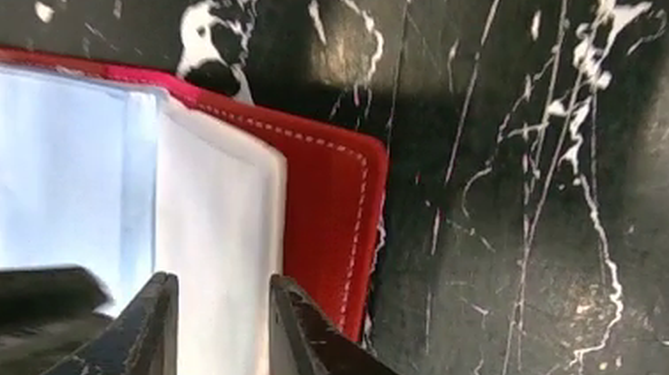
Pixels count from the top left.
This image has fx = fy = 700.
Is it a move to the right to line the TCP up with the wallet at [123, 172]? No.
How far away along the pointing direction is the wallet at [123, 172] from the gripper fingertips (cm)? Around 6.4 centimetres.
